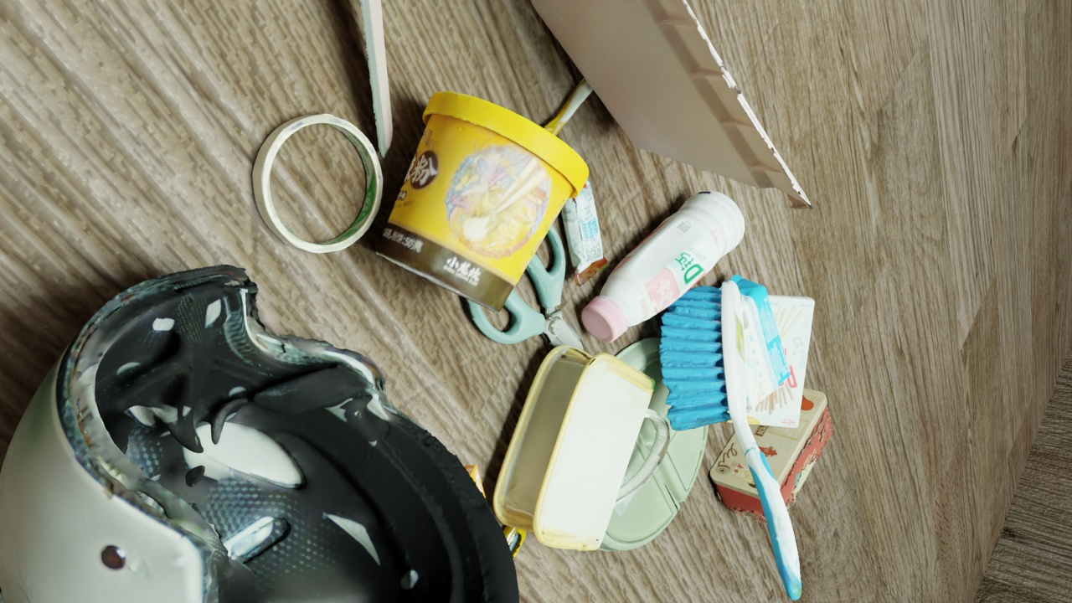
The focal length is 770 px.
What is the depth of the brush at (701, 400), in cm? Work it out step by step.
Opposite edges: (737, 275), (789, 597)
Physical size parallel to the image plane ≈ 29.7 cm
Size in pixels = √((789 - 737)² + (597 - 275)²) = 326 px
Depth = focal length · physical size / size in pixels = 770 · 29.7 / 326 = 70.2 cm
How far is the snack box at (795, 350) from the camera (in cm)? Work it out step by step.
Opposite edges: (780, 295), (764, 426)
Physical size parallel to the image plane ≈ 15.6 cm
Size in pixels = √((780 - 764)² + (426 - 295)²) = 132 px
Depth = focal length · physical size / size in pixels = 770 · 15.6 / 132 = 91.0 cm
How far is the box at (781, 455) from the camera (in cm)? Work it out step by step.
Opposite edges: (717, 496), (832, 422)
Physical size parallel to the image plane ≈ 17.0 cm
Size in pixels = √((832 - 717)² + (496 - 422)²) = 137 px
Depth = focal length · physical size / size in pixels = 770 · 17.0 / 137 = 95.5 cm
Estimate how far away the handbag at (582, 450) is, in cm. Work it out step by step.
Opposite edges: (584, 351), (513, 553)
Physical size parallel to the image plane ≈ 19.2 cm
Size in pixels = √((584 - 513)² + (553 - 351)²) = 214 px
Depth = focal length · physical size / size in pixels = 770 · 19.2 / 214 = 69.1 cm
